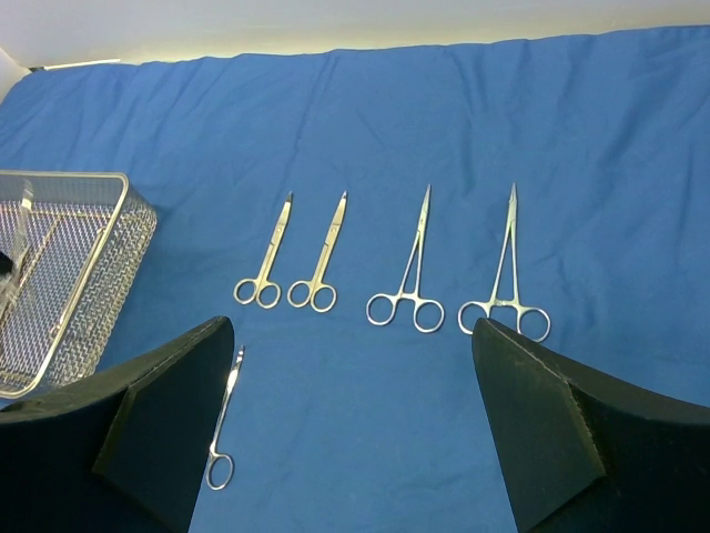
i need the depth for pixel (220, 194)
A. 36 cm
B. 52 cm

B. 52 cm

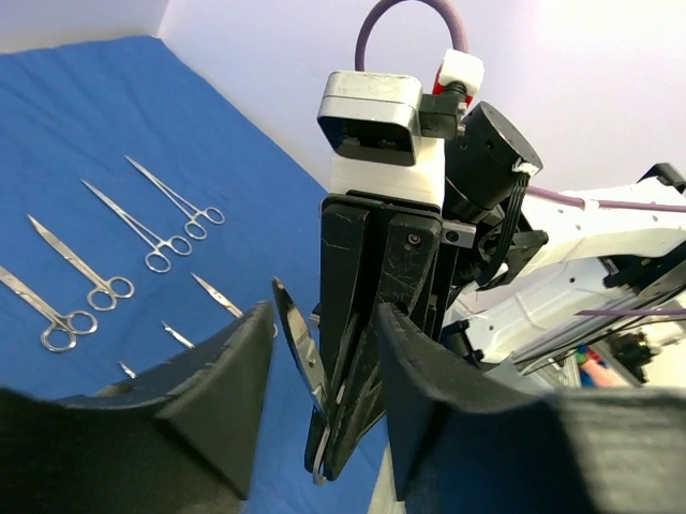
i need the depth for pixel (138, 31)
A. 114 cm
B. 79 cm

B. 79 cm

